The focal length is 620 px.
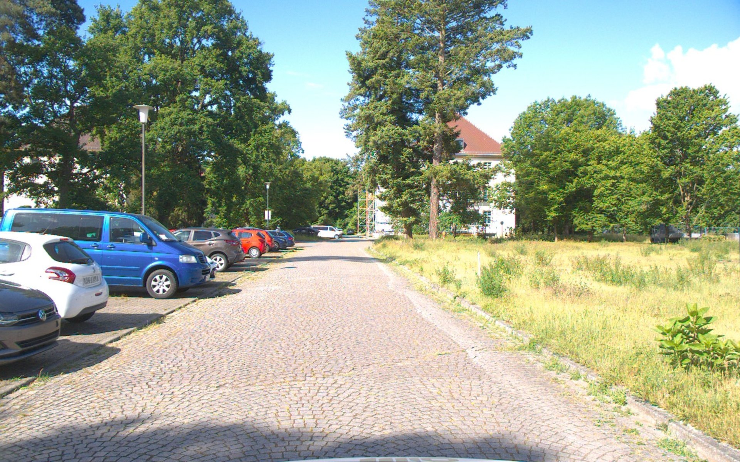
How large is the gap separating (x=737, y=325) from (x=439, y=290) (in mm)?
7992

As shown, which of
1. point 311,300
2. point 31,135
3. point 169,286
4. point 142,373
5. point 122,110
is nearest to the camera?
point 142,373

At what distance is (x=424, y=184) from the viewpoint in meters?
56.5

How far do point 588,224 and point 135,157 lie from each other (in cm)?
4124

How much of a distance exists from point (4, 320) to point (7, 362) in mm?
475

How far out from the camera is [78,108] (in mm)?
53040

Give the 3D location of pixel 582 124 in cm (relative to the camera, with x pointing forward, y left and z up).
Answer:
(6168, -2048, 973)

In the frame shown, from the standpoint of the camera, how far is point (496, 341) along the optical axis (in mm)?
8925

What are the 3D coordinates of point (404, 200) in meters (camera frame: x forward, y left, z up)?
(54.92, -2.52, 2.23)

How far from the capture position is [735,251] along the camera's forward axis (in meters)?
35.7

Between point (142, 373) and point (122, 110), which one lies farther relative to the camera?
point (122, 110)

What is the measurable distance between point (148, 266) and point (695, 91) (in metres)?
43.3

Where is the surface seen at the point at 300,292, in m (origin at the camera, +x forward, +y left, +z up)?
(15.33, 1.86, -1.54)

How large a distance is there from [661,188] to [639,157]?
314 cm

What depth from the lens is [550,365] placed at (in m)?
7.41

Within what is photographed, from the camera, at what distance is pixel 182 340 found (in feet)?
29.1

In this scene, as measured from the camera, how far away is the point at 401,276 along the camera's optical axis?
70.2 feet

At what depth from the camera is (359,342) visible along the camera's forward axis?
8477mm

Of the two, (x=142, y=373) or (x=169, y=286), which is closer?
(x=142, y=373)

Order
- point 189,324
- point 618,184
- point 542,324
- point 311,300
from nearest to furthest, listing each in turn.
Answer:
point 542,324
point 189,324
point 311,300
point 618,184

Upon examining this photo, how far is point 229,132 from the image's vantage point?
72.9 meters

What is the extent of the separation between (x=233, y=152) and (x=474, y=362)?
188 feet

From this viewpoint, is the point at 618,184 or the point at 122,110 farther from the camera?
the point at 618,184
